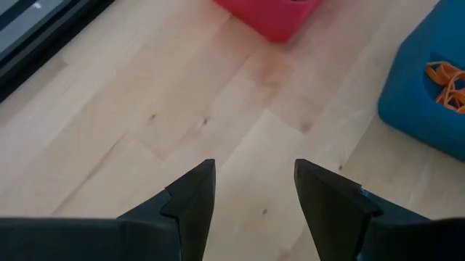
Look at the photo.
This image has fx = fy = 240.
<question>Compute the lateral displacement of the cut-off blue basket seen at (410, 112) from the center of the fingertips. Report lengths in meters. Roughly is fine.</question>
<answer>right: 0.14 m</answer>
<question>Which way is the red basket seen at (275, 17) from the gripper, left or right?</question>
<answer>right</answer>
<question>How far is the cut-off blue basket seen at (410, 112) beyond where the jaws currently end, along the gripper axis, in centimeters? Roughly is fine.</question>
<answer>10 cm</answer>
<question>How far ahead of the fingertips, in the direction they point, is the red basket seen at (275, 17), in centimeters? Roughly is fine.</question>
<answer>14 cm</answer>
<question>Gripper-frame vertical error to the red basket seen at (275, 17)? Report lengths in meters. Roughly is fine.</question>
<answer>up: 0.08 m</answer>
